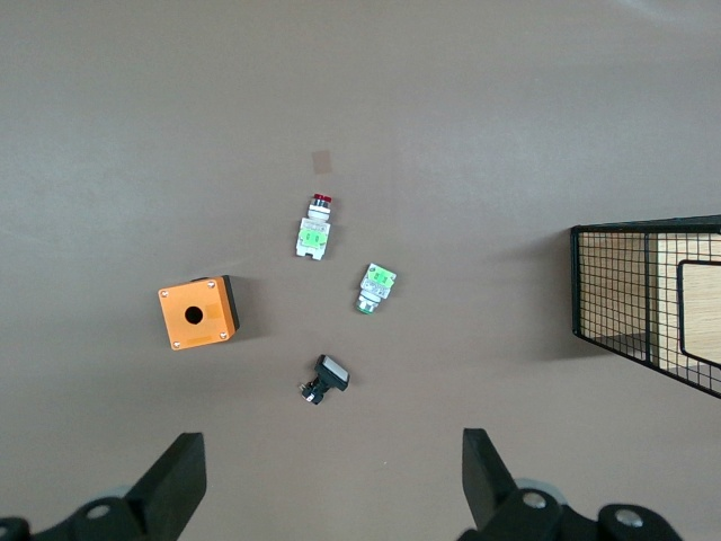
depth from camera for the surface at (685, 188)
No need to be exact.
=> around 0.61 m
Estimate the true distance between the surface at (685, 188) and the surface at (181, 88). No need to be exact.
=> around 0.70 m
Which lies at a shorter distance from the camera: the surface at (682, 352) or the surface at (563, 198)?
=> the surface at (682, 352)
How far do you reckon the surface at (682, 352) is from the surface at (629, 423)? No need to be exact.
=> around 0.28 m
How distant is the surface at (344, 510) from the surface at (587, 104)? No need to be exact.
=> around 0.67 m
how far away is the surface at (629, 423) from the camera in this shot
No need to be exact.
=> around 0.65 m
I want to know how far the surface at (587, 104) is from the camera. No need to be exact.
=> around 0.59 m
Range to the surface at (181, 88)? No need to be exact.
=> around 0.56 m
